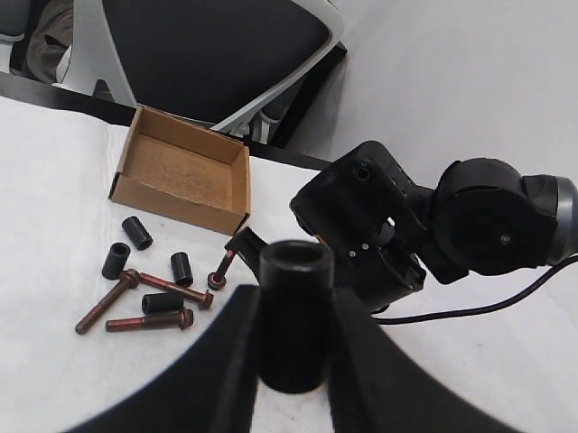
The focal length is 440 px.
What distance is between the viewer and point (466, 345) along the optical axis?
595 millimetres

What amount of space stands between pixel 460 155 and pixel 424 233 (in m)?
0.806

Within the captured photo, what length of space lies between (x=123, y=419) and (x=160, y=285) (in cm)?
38.4

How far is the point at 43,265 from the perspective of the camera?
15.48 inches

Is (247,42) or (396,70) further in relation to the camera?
(396,70)

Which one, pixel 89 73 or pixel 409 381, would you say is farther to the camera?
pixel 89 73

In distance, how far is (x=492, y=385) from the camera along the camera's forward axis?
557 millimetres

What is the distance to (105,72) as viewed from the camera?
748 millimetres

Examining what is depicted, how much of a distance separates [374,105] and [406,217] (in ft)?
3.703

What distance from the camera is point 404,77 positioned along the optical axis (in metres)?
1.267

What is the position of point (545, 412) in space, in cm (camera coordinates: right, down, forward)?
(31.9, 27.0, 56.2)

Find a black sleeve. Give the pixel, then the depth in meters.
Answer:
(296, 347), 0.106 meters

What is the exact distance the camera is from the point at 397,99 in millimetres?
1279

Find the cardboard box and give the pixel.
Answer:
[176,207]

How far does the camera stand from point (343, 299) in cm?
10.5

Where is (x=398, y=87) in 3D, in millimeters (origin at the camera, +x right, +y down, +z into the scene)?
(312, -314, 1282)

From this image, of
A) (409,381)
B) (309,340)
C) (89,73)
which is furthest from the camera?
(89,73)

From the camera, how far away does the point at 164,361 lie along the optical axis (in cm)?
37.9

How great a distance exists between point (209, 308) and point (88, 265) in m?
0.120
